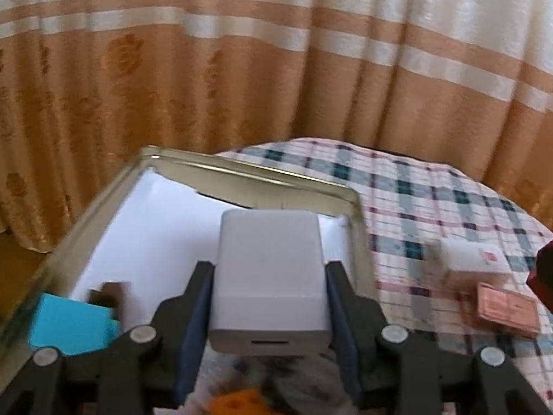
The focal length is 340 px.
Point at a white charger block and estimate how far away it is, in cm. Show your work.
Location: (270, 278)
Endpoints: (214, 283), (326, 283)
Span in pixels = 326 - 214 = 112 px
Real span ~ 3.6 cm
Depth = focal length * real span / span in pixels = 340 * 3.6 / 112 = 10.9 cm
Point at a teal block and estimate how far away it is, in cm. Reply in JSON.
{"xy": [73, 324], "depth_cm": 13.1}
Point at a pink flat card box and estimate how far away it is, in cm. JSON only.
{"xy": [506, 308], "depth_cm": 22.2}
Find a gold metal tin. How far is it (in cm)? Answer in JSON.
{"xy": [256, 176], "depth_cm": 29.6}
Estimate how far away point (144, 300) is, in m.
0.21
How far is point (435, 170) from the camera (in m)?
0.42
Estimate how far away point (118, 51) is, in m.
0.51
